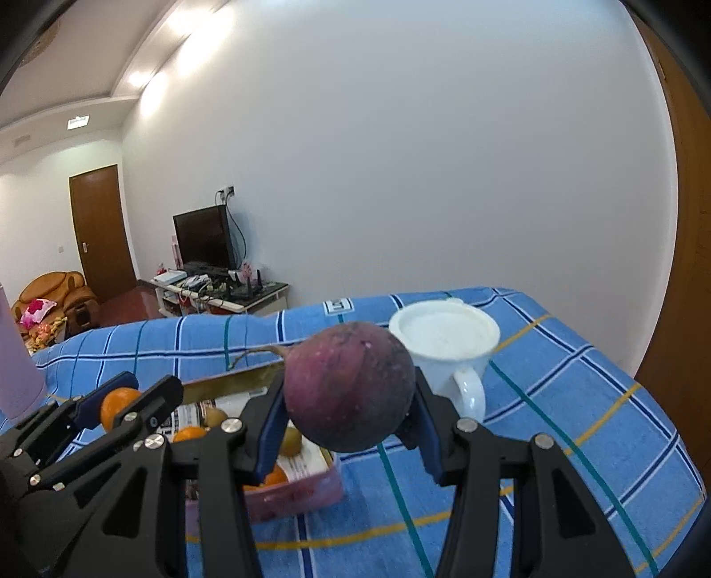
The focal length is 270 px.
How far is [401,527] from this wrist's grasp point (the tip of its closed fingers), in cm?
12.9

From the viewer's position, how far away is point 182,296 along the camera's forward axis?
178.4 cm

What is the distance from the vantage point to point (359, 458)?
212mm

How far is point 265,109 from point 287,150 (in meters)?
0.35

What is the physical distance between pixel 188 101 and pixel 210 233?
131.5 centimetres

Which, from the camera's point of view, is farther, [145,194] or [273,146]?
[145,194]

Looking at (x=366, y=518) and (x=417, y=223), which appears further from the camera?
(x=417, y=223)

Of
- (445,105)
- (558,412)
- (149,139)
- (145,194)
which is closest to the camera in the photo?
(558,412)

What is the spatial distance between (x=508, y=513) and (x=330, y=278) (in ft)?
4.52

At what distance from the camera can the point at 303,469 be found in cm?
20.1

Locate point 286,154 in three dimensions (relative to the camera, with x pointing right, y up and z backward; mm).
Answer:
(-331, 817, -1299)

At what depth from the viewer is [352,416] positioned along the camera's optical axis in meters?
0.08

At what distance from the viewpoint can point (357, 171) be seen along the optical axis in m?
1.14

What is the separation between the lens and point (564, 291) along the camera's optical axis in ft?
2.72

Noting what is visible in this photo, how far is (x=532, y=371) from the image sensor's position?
0.24 metres

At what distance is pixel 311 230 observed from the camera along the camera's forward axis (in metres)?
1.41

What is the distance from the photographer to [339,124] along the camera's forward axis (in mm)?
1084

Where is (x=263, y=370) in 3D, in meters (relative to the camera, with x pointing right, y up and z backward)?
(-0.091, -0.071, -0.279)

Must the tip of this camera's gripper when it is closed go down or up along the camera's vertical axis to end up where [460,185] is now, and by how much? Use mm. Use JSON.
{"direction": "up", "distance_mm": 506}

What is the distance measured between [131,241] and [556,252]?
4958 mm

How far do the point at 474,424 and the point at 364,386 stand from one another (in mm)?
38

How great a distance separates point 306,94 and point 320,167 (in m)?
0.44

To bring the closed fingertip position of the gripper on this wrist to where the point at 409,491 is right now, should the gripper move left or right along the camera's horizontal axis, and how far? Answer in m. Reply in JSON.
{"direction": "right", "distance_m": 0.047}

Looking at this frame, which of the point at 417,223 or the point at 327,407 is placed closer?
the point at 327,407

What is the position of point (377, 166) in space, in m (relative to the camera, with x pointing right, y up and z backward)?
(0.135, 0.608, -1.083)

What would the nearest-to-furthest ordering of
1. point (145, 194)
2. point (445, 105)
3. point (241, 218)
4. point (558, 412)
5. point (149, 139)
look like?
point (558, 412) → point (445, 105) → point (241, 218) → point (149, 139) → point (145, 194)

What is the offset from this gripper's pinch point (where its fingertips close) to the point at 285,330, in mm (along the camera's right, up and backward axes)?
(-78, 4, -203)
